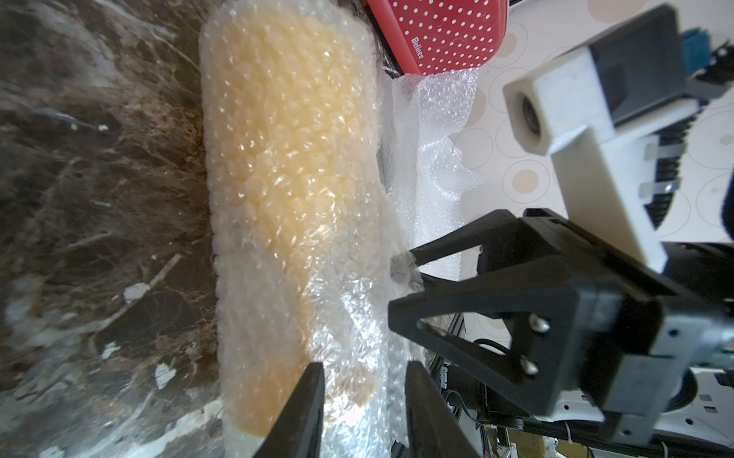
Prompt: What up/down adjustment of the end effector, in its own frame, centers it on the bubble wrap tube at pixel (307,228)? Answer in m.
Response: Up: 0.037 m.

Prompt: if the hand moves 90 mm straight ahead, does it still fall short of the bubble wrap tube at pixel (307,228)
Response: No.

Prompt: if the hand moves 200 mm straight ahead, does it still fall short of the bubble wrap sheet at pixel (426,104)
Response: Yes.

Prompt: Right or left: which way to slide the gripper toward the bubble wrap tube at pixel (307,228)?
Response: Left.

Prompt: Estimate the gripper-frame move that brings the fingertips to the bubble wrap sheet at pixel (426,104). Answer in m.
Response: Right: 0.079 m; up: 0.073 m; forward: 0.289 m.

